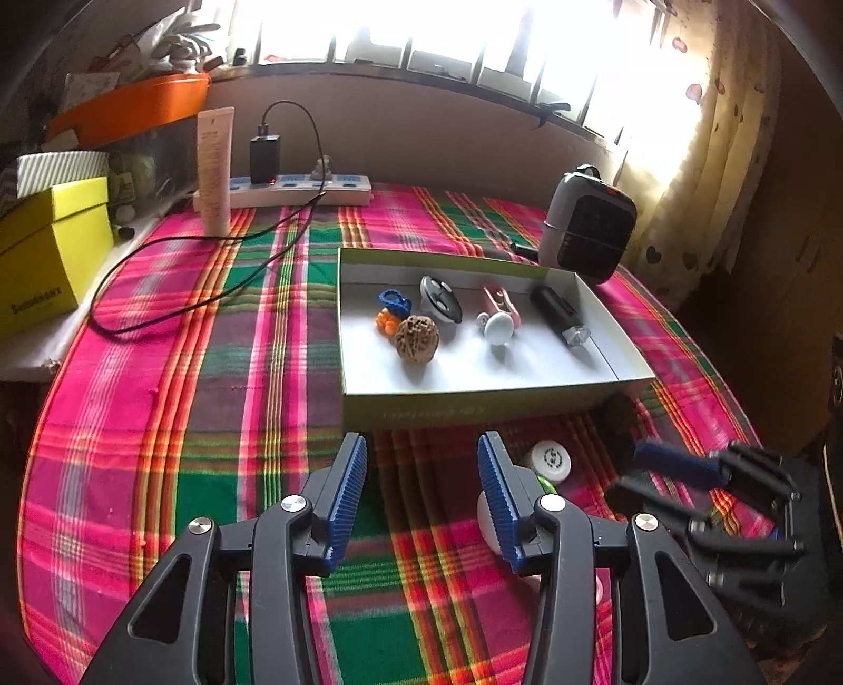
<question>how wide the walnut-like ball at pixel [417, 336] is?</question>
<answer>2.8 centimeters.</answer>
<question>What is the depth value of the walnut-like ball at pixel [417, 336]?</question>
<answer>20.4 centimeters.</answer>
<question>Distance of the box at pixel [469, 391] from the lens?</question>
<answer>16.6 centimeters.</answer>
